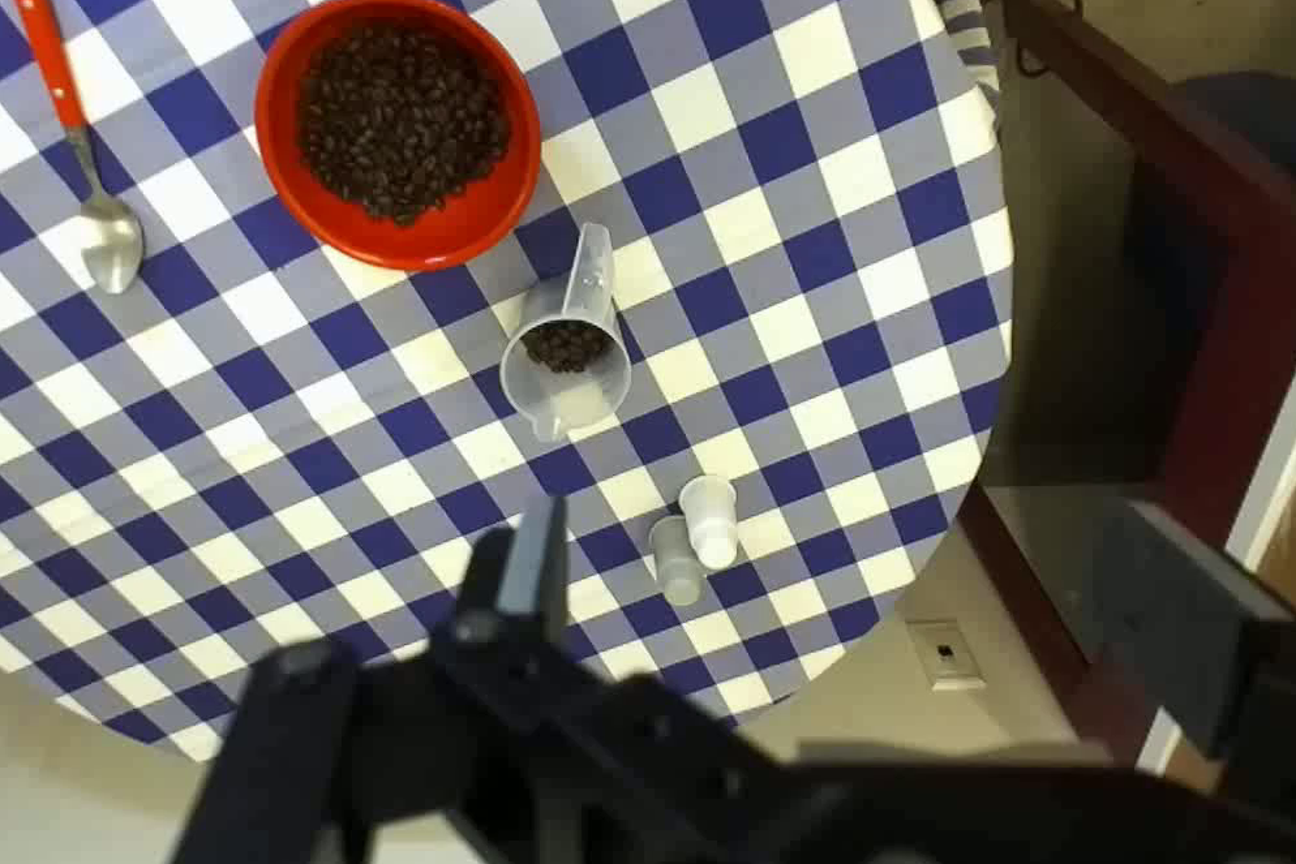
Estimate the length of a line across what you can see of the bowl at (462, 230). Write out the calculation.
Actual size ≈ 16.3 cm
Edge pixels: (265, 63), (529, 196)
Apparent size = √((529 − 265)² + (196 − 63)²) = 296 px
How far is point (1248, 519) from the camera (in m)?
0.799
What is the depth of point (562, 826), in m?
0.097
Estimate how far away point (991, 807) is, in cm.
9.2
